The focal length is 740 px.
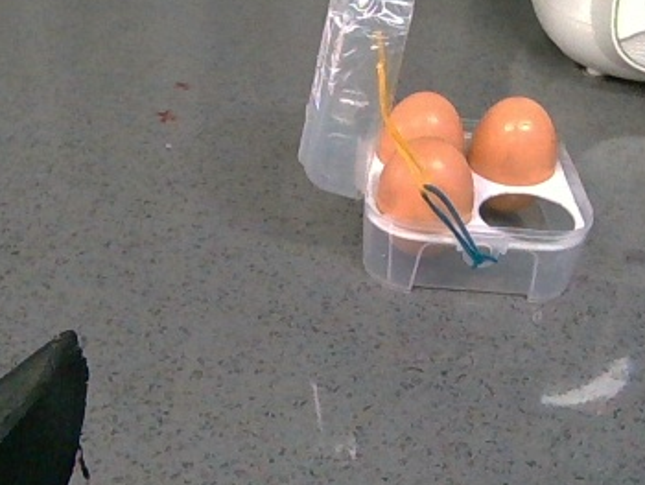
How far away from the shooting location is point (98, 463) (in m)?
0.24

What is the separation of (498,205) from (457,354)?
3.21 inches

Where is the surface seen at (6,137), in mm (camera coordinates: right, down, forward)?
(-183, -61, 421)

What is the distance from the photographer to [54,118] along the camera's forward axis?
0.44 m

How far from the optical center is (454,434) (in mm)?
264

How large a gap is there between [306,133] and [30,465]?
248mm

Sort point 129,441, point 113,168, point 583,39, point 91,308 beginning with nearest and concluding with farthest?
point 129,441, point 91,308, point 113,168, point 583,39

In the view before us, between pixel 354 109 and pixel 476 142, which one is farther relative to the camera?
pixel 476 142

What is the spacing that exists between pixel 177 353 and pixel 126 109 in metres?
0.22

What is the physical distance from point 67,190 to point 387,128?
0.17 meters

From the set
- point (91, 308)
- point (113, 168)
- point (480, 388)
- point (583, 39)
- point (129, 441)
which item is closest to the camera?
point (129, 441)

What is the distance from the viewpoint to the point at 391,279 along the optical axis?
326 millimetres

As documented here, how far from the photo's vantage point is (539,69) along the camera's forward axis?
550 millimetres

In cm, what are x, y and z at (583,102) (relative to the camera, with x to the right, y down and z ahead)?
(18.1, -9.7, 50.6)

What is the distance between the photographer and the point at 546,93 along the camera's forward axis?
0.51 m

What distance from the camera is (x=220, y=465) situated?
0.25 m

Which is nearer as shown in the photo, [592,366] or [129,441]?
[129,441]

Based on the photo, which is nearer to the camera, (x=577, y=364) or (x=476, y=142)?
(x=577, y=364)

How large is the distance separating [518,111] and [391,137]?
0.07 metres

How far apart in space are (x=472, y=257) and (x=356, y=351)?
6.1cm

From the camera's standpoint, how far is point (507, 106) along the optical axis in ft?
1.14

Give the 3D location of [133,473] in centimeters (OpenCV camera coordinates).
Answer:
(-6.2, 7.5, 24.3)

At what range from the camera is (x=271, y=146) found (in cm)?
42.8
